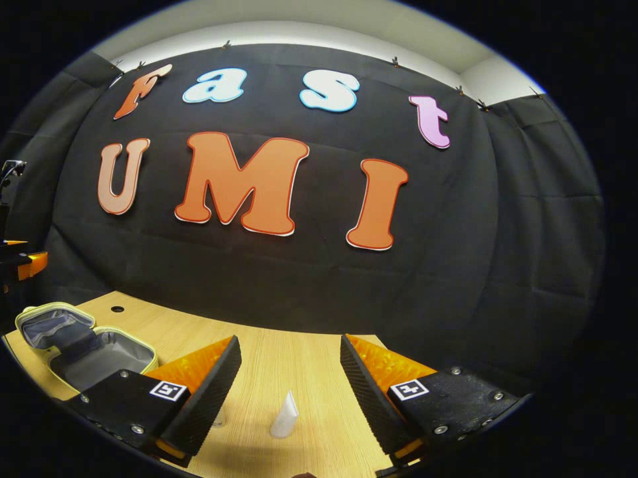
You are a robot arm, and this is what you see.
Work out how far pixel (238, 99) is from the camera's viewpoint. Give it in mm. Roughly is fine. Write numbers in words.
Five hundred four millimetres
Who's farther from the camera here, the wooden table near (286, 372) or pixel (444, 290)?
Pixel (444, 290)
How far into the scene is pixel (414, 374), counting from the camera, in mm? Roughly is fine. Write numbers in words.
Eighty-one millimetres
